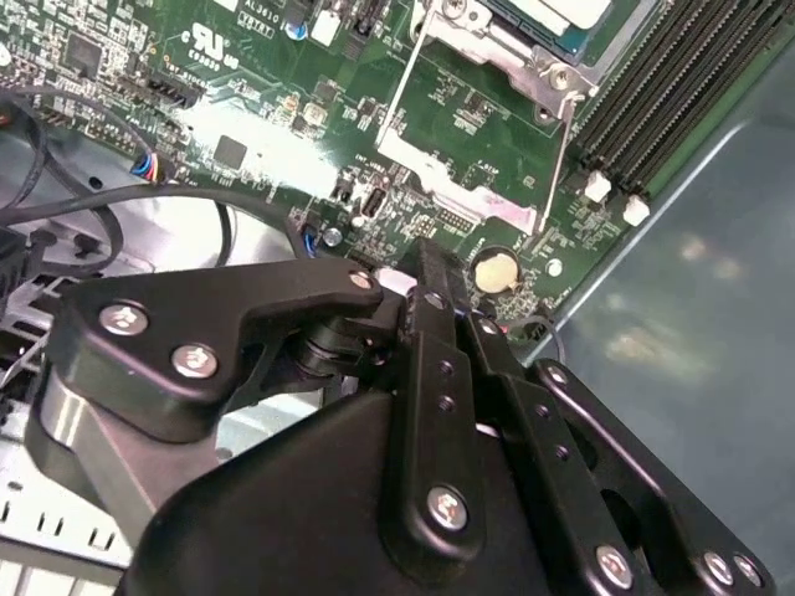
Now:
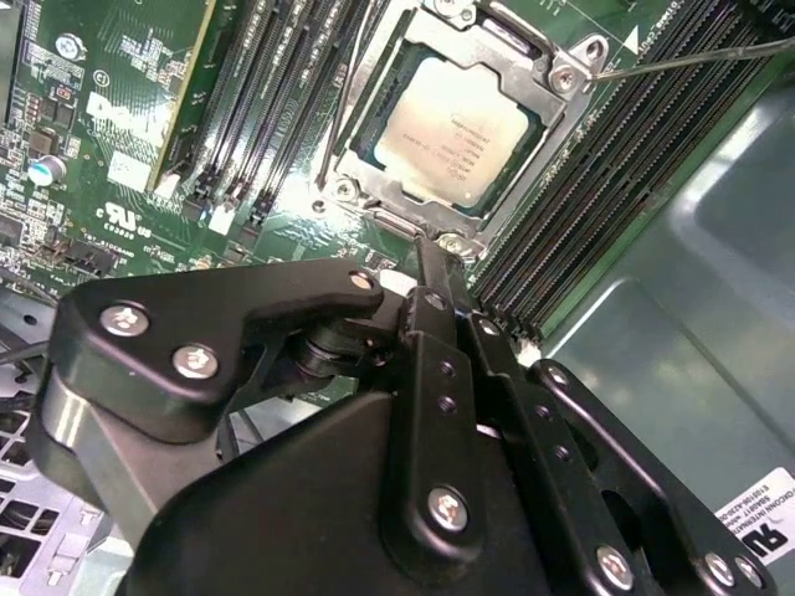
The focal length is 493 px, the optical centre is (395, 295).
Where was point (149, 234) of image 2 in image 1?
[236, 64]
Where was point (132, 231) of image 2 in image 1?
[218, 61]
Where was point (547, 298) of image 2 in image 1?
[655, 151]
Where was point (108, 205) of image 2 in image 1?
[196, 27]
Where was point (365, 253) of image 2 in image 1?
[465, 93]
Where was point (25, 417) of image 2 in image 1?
hidden
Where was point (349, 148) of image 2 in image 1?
out of view
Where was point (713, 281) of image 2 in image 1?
out of view
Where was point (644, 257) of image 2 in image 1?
[772, 92]
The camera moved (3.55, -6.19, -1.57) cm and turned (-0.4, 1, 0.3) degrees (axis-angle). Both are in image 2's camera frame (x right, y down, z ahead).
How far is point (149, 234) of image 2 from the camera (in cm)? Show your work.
Match in image 1: (236, 64)
Lens distortion: small
Corrected for the turn = (236, 64) rotated by (0.4, -1, -0.3) degrees = (225, 59)
Shift in y = 59 - 234 = -175 px
Pixels from centre = 59 - 295 = -236 px
Depth = (focal length × move down - pixels from centre × move ahead) / shift = (493 × (-6.19) - (-236) × (-1.57)) / (-175) = (-3051.67 - 370.52) / (-175) = -3422.19 / (-175) = 19.6 cm
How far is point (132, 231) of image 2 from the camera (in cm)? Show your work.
Match in image 1: (218, 61)
Lens distortion: small
Corrected for the turn = (218, 61) rotated by (0.4, -1, -0.3) degrees = (206, 56)
Shift in y = 56 - 231 = -175 px
Pixels from centre = 56 - 295 = -239 px
Depth = (focal length × move down - pixels from centre × move ahead) / shift = (493 × (-6.19) - (-239) × (-1.57)) / (-175) = (-3051.67 - 375.23) / (-175) = -3426.9 / (-175) = 19.6 cm
